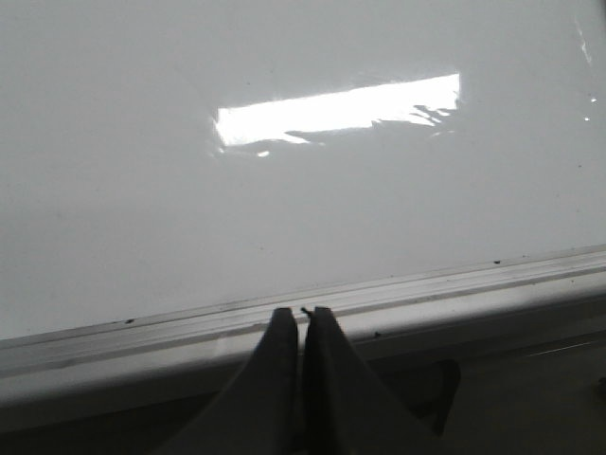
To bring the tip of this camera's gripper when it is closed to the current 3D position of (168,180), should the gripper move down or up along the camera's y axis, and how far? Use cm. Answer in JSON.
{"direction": "up", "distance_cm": 4.3}

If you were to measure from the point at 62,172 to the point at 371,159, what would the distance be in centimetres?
11.6

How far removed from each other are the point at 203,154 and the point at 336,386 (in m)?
0.119

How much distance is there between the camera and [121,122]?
175 mm

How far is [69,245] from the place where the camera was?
6.43 inches

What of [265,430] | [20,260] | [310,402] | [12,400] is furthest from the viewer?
[20,260]

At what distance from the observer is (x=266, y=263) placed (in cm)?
17.3

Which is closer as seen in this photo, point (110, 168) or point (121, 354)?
point (121, 354)

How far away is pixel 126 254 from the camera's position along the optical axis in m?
0.165

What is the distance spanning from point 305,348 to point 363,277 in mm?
75

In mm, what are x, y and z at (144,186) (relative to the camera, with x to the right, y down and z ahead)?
(-59, -8, 173)

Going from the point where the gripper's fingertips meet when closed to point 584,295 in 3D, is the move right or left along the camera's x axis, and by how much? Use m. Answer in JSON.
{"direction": "right", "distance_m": 0.107}

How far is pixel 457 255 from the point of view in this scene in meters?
0.181

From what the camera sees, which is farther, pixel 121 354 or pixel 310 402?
pixel 121 354

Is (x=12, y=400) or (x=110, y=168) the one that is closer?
(x=12, y=400)

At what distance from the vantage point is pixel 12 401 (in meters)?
0.135

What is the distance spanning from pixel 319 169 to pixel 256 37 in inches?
2.38

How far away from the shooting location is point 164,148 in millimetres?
175

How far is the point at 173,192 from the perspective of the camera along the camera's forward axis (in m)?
0.174

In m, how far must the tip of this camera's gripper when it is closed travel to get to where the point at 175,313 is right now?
0.062

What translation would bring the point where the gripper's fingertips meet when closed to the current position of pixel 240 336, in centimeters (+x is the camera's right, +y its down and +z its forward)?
(-2.0, 0.9, 3.7)

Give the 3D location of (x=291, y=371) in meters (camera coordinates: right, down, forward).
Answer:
(-0.002, 0.029, 0.083)

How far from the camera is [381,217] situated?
18.6cm

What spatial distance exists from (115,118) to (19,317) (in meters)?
0.075

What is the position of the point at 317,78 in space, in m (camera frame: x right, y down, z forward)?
(0.006, -0.053, 0.191)

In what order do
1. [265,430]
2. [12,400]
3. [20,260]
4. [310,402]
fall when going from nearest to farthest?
[265,430], [310,402], [12,400], [20,260]
